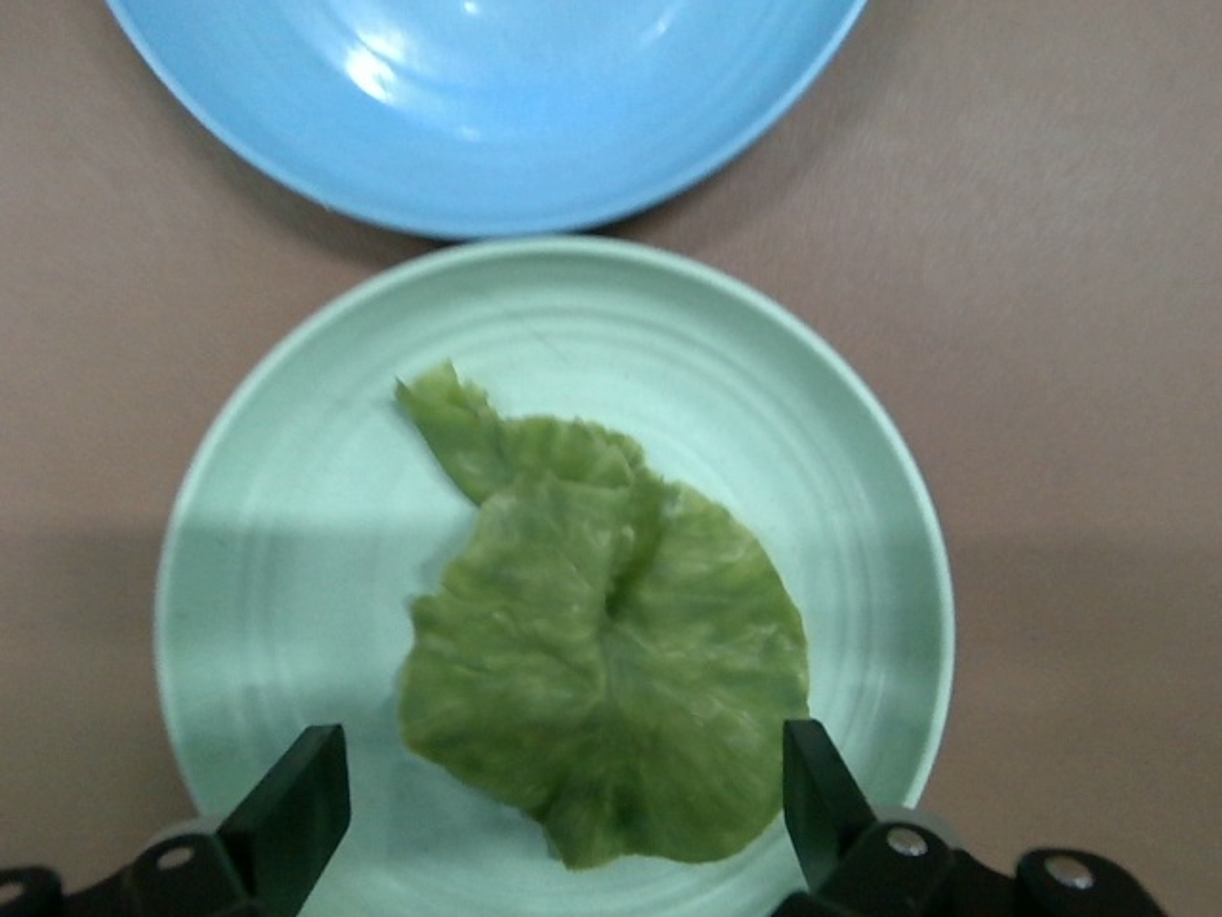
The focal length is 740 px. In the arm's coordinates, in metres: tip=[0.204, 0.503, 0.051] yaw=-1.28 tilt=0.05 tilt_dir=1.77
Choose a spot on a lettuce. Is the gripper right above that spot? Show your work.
Lettuce: at (604, 673)
Going straight down, the gripper lands at: (577, 681)
Gap right in the image: about 0.007 m
Gap up in the image: about 0.002 m
Image right, in the arm's axes = (cos(yaw), sin(yaw)) = (cos(-1.28), sin(-1.28)) = (0.287, -0.958)
Image up, in the arm's axes = (-sin(yaw), cos(yaw)) = (0.958, 0.287)
Move = gap right * image right + gap up * image up = 0.007 * (0.287, -0.958) + 0.002 * (0.958, 0.287) = (0.004, -0.006) m
New position = tip + move = (0.204, 0.503) + (0.004, -0.006) = (0.208, 0.497) m
Distance to move = sqrt(0.004^2 + (-0.006)^2) = 0.007 m
Lined up (within 0.02 m)? 0.007 < 0.02, so yes
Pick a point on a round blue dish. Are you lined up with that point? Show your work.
Round blue dish: at (443, 119)
Going straight down, the gripper lands at: (577, 681)
Gap right in the image: about -0.034 m
Gap up in the image: about 0.146 m
Image right, in the arm's axes = (cos(yaw), sin(yaw)) = (cos(-1.28), sin(-1.28)) = (0.287, -0.958)
Image up, in the arm's axes = (-sin(yaw), cos(yaw)) = (0.958, 0.287)
Move = gap right * image right + gap up * image up = -0.034 * (0.287, -0.958) + 0.146 * (0.958, 0.287) = (0.130, 0.074) m
New position = tip + move = (0.204, 0.503) + (0.130, 0.074) = (0.334, 0.577) m
Distance to move = sqrt(0.130^2 + 0.074^2) = 0.150 m
Lined up (within 0.02 m)? 0.150 >= 0.02, so no
